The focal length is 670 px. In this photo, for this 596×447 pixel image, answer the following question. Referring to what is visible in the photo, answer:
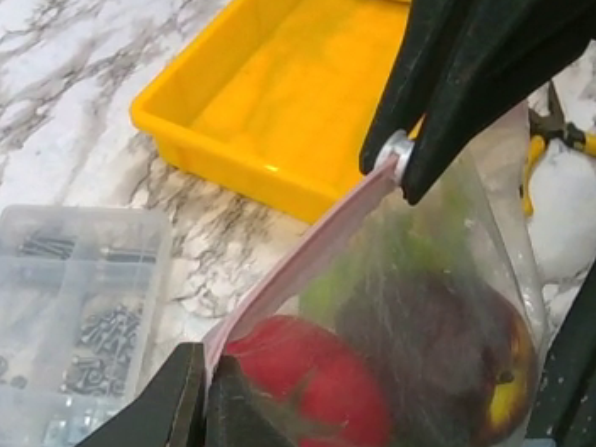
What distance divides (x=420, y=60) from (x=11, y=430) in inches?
13.72

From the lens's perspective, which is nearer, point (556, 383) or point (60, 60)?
point (556, 383)

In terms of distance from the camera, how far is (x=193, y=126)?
23.79 inches

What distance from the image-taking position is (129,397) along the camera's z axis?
427 mm

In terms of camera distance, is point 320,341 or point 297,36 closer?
point 320,341

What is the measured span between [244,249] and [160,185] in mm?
103

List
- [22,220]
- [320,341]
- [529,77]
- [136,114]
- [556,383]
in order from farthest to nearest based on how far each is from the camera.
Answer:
[136,114] → [22,220] → [556,383] → [529,77] → [320,341]

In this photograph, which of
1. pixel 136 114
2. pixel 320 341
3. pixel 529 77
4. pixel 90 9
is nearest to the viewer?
pixel 320 341

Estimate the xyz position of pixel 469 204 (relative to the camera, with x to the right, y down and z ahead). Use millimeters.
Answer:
(66, -7, 266)

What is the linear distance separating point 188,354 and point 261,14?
1.872ft

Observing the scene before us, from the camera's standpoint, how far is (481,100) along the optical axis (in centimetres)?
19.9

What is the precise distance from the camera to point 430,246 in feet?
0.79

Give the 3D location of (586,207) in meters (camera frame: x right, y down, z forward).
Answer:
(0.222, -0.011, 0.540)

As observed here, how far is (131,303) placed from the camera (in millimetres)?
484

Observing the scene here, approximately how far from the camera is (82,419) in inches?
16.55

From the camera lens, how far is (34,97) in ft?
2.11

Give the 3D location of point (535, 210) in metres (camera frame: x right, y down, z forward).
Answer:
(0.184, -0.009, 0.539)

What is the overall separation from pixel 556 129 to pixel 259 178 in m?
0.26

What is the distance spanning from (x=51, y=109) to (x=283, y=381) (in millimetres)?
534

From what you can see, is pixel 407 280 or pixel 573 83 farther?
pixel 573 83

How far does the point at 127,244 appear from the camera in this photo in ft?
1.56

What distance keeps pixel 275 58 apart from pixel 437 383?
48.5 cm

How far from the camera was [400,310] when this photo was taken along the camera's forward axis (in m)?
0.22
